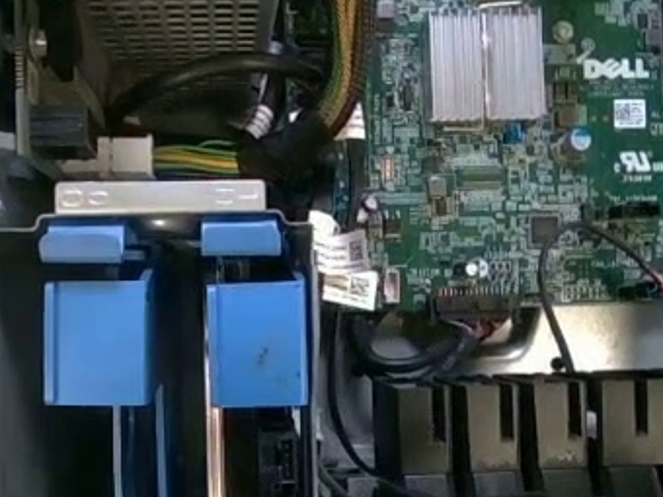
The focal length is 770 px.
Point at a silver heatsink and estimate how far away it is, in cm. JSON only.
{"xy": [486, 67], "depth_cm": 29.4}
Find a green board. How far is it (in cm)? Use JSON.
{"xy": [465, 197], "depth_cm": 30.4}
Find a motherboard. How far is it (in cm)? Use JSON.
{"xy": [630, 65], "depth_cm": 30.5}
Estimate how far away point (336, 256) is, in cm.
24.0
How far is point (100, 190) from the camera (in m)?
0.16
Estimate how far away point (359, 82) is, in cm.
22.9
